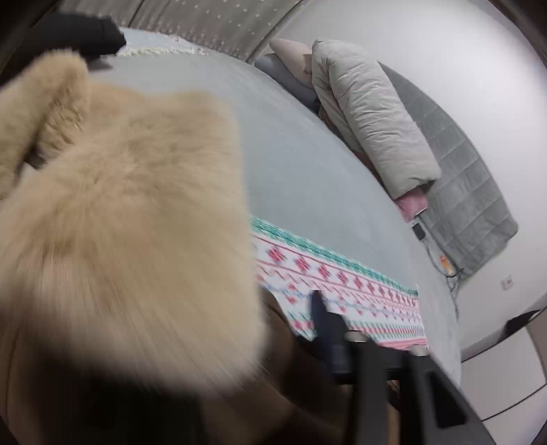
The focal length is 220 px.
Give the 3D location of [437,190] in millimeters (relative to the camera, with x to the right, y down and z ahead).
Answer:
(958, -207, 984)

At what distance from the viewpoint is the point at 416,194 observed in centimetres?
83.7

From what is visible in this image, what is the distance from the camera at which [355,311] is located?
198 mm

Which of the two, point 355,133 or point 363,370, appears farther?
point 355,133

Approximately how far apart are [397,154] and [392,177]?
10.1 centimetres

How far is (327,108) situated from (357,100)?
0.499 ft

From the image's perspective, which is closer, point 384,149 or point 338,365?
point 338,365

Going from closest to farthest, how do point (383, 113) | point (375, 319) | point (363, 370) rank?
1. point (363, 370)
2. point (375, 319)
3. point (383, 113)

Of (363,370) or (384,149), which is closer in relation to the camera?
(363,370)

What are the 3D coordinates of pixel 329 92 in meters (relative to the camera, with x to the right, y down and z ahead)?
(0.252, -0.599, 0.829)

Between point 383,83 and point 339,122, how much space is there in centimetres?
30.0

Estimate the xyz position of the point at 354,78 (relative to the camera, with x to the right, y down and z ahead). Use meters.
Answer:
(0.344, -0.627, 0.726)

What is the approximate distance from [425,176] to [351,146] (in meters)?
0.369

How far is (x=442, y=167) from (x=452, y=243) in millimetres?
462

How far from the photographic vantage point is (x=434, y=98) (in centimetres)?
91.1

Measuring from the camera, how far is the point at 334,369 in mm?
60

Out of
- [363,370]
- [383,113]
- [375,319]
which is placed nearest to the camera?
[363,370]

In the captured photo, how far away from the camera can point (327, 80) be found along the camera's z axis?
0.807 meters

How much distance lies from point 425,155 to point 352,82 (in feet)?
1.511

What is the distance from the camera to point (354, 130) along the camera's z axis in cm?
83.0

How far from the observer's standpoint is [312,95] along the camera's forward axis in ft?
2.943

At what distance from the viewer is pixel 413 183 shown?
77.7 cm

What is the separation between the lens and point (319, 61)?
775mm
